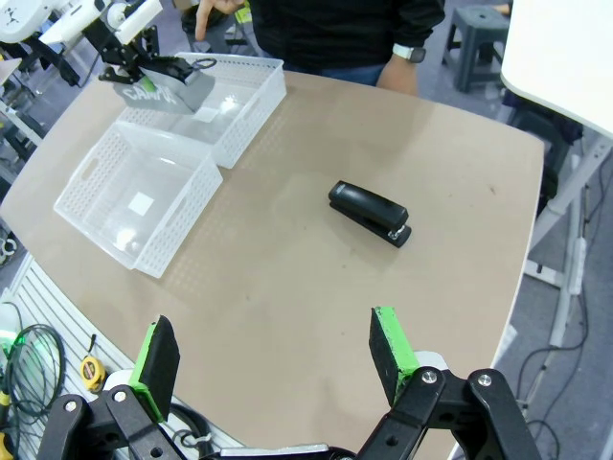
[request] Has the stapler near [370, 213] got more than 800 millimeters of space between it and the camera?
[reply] no
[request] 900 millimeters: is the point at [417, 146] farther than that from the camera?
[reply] no
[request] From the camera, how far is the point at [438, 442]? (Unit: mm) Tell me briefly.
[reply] 336 millimeters or so.
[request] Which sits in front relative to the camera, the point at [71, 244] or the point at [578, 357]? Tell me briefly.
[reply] The point at [71, 244] is closer to the camera.
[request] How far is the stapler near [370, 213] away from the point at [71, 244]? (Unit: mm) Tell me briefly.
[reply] 568 millimeters or so.
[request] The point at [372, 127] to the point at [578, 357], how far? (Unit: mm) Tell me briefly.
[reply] Just about 1285 millimeters.
